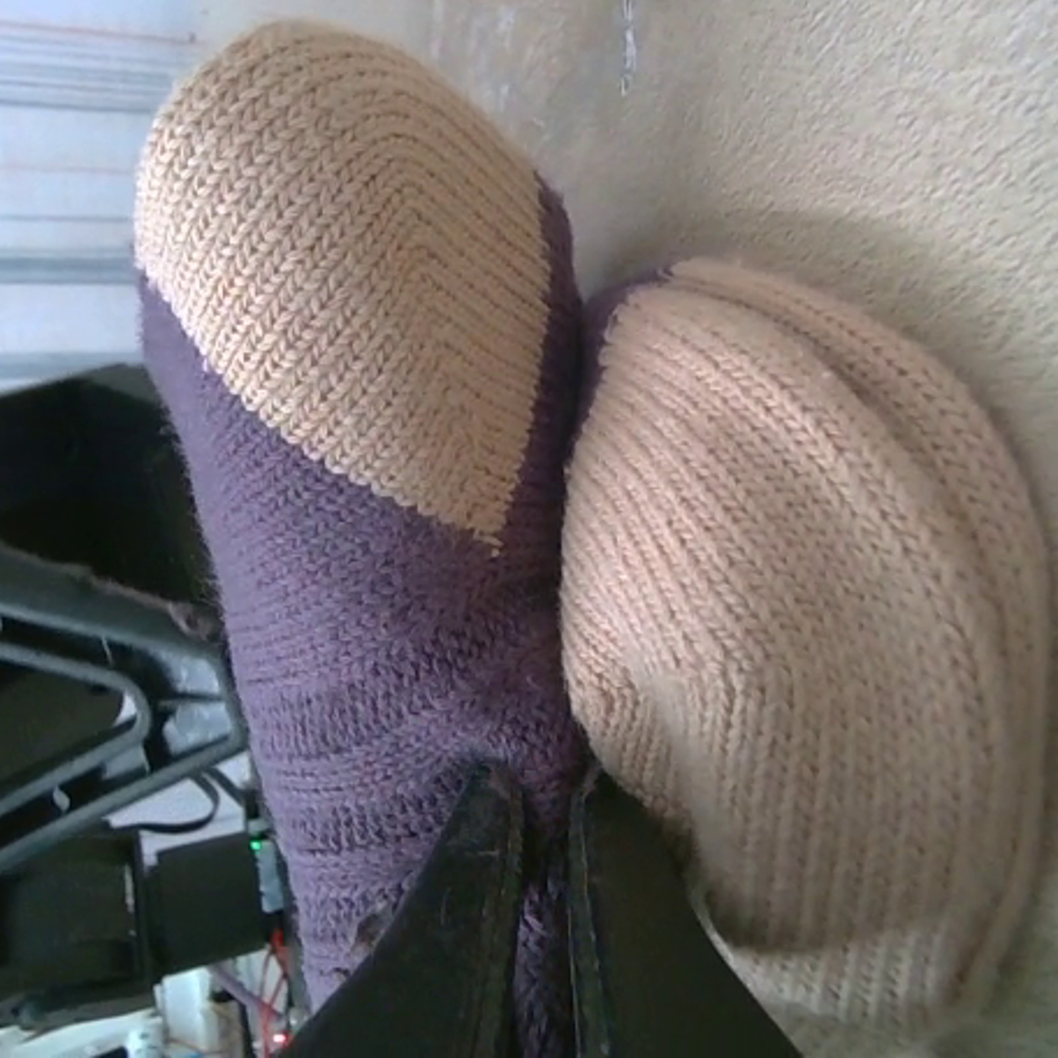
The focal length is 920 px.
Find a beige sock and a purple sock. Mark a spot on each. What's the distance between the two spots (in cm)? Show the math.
Beige sock: pixel (799, 618), depth: about 6.6 cm
Purple sock: pixel (381, 618), depth: about 8.0 cm
Difference in the image plane: about 3.3 cm
Depth difference = 8.0 - 6.6 = 1.4 cm
Distance = sqrt(difference in the image plane^2 + depth difference^2) = sqrt(3.3^2 + 1.4^2) = 3.6 cm
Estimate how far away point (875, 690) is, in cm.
6.4
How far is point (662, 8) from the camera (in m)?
0.098
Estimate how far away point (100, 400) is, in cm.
17.1
